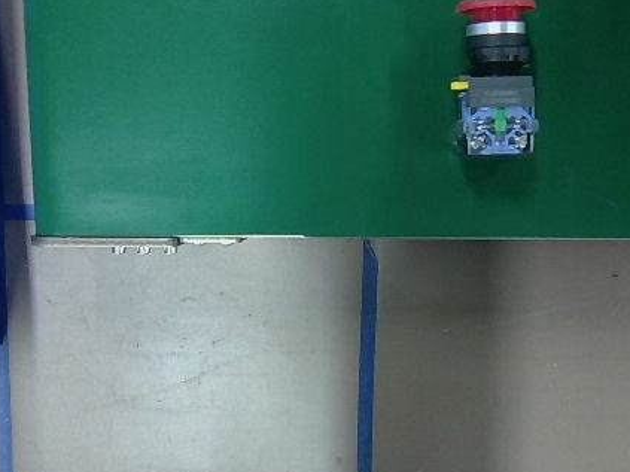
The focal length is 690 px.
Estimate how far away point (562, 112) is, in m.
0.371
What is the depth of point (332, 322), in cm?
45.3
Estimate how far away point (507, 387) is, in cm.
46.1
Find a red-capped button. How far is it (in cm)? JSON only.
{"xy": [508, 6], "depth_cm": 35.1}
